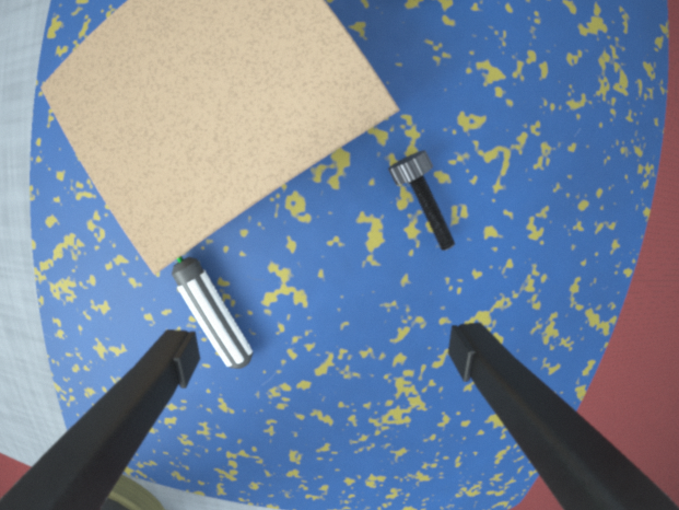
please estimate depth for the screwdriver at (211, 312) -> 17.7 centimetres
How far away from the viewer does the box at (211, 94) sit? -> 11.6 centimetres
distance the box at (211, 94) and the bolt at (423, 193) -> 9.9 centimetres
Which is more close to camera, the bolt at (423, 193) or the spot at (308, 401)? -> The bolt at (423, 193)
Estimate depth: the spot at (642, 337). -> 111.6 centimetres
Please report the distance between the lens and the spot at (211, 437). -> 22.1 centimetres
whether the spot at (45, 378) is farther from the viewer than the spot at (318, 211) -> Yep
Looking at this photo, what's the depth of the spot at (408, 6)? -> 15.2 centimetres
